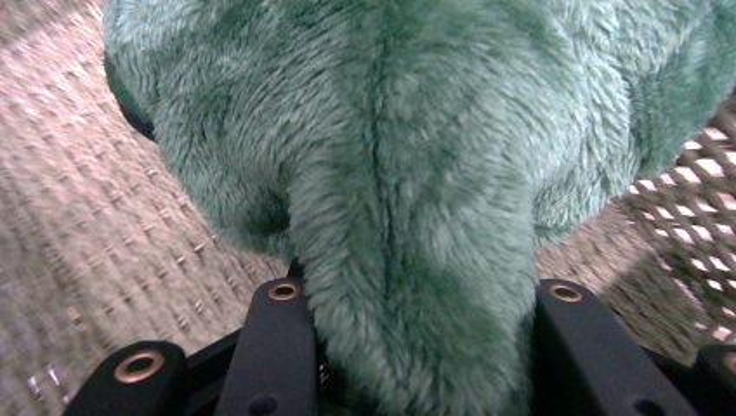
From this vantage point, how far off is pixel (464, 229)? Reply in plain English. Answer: Judging by eye, pixel (464, 229) is 2.4 in from the camera.
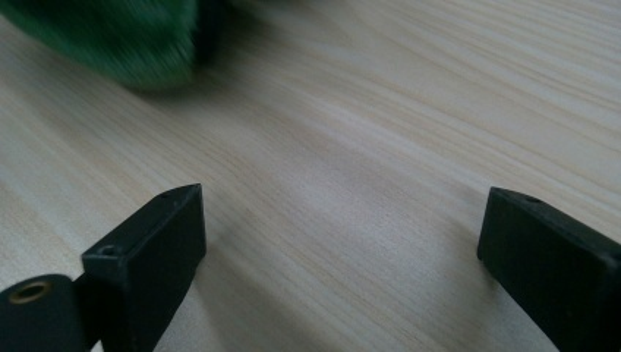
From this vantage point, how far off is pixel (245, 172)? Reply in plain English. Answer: Judging by eye, pixel (245, 172) is 4.5 in from the camera.
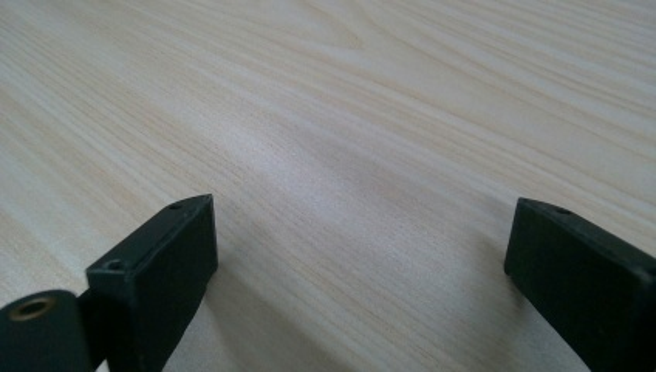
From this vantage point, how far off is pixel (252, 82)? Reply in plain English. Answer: Judging by eye, pixel (252, 82) is 5.3 in from the camera.
